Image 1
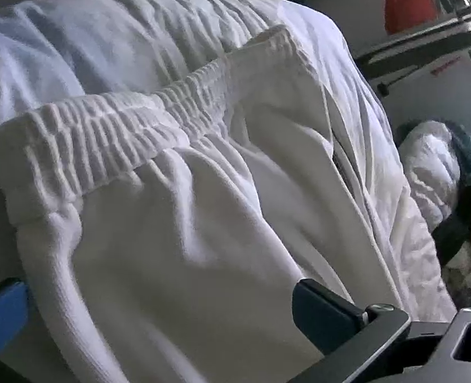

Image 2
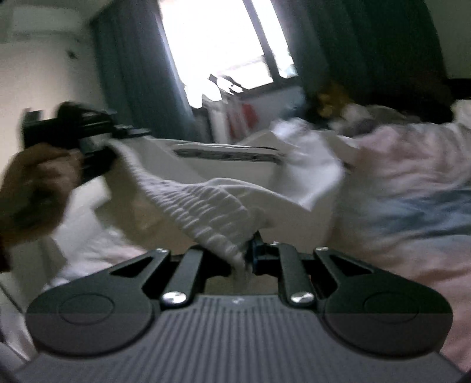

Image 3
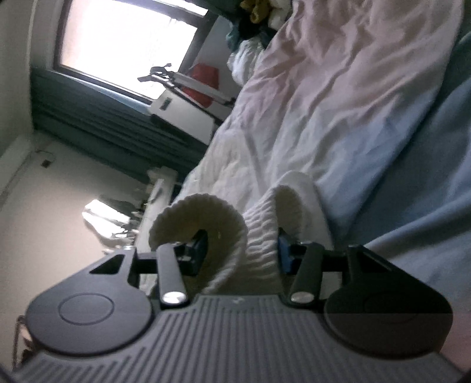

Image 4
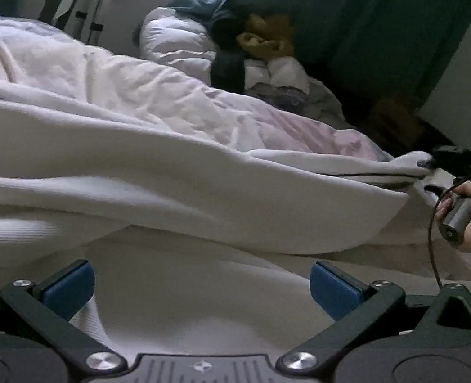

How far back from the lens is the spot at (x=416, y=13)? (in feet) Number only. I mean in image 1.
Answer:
4.4
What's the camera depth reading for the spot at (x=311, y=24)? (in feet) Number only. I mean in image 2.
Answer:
3.9
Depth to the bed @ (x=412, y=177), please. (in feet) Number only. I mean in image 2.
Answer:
1.2
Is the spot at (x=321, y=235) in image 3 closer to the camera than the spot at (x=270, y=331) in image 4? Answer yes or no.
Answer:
yes
